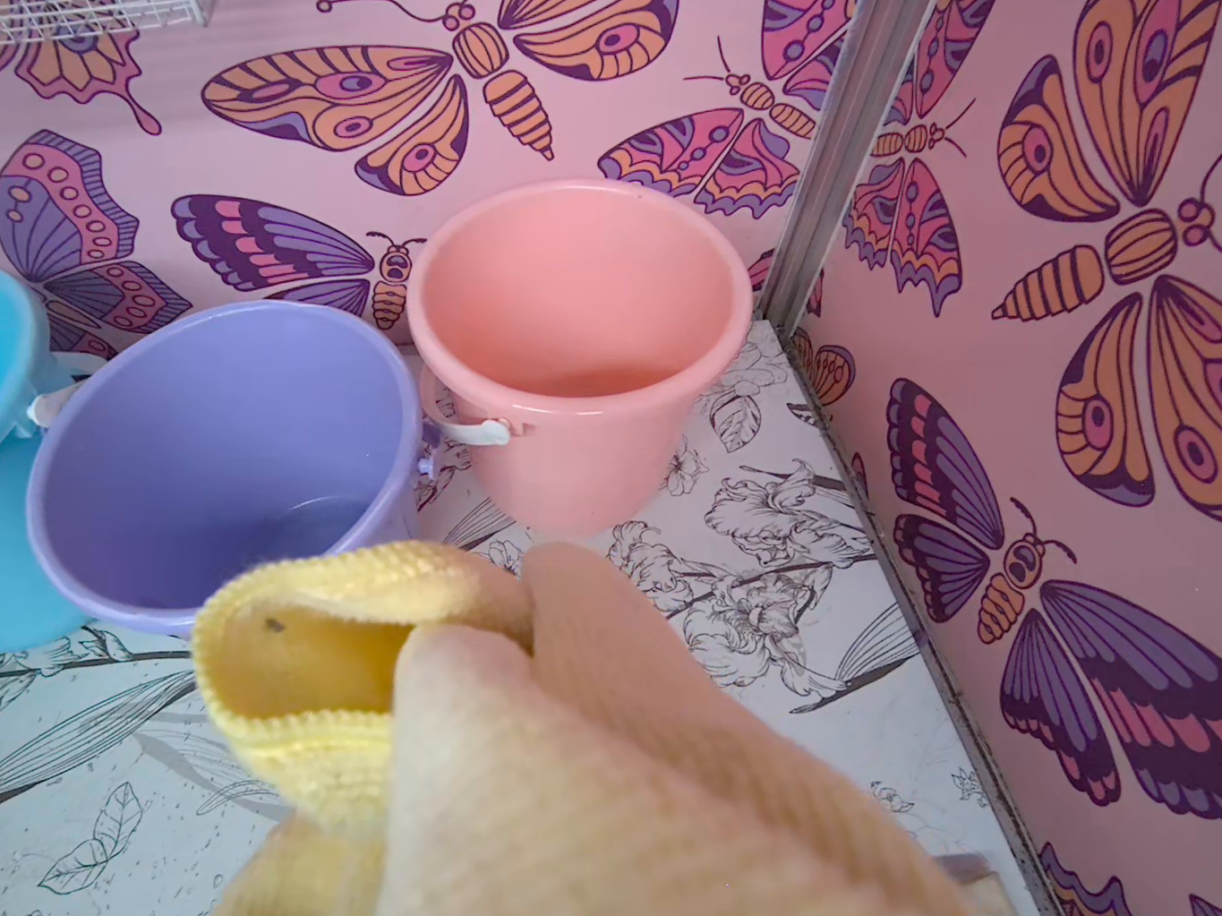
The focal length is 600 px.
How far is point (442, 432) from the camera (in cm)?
37.8
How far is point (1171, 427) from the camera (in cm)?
29.7
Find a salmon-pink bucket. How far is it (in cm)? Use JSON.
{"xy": [576, 292], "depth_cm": 48.3}
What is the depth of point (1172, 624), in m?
0.307
